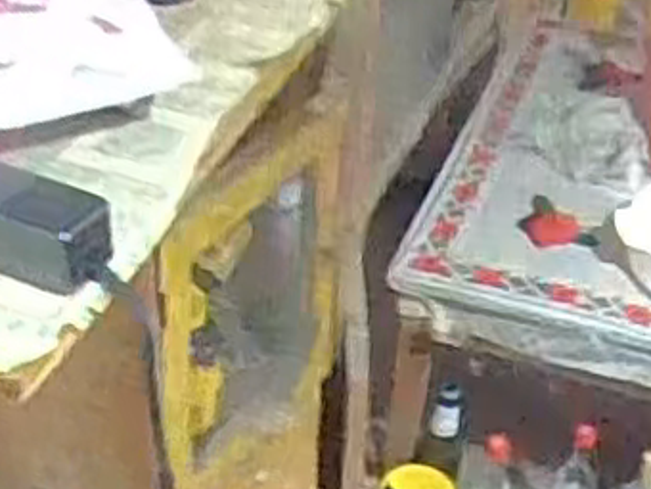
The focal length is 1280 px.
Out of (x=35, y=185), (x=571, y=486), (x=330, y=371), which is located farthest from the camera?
(x=571, y=486)

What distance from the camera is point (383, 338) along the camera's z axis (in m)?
1.58

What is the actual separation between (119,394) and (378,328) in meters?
0.55

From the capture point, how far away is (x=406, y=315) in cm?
157.0

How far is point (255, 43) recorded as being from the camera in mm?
1158

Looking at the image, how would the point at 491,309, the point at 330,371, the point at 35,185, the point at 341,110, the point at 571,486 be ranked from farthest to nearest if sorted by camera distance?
1. the point at 571,486
2. the point at 491,309
3. the point at 330,371
4. the point at 341,110
5. the point at 35,185

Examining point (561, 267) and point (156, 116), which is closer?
point (156, 116)

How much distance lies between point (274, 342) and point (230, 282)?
8.0cm

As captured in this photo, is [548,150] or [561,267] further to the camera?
[548,150]

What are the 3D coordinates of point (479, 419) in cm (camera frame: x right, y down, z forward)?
(20.5, 23.2, 168.7)

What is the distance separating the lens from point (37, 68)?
1.04 meters

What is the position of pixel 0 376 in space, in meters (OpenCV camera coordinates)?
(-0.196, 0.081, 0.790)

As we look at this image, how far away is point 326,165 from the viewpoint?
1.25m

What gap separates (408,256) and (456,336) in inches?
4.63

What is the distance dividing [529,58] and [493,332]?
0.65 meters

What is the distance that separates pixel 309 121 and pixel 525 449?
0.73 metres

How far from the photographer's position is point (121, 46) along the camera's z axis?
1.05m

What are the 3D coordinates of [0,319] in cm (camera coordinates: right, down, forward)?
(-20.6, 4.8, 83.4)

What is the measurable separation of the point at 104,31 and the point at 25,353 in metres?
0.36

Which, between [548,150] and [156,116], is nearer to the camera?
[156,116]

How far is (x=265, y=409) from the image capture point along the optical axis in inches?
51.17

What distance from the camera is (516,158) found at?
1.78 metres

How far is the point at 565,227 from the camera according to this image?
1.69 meters
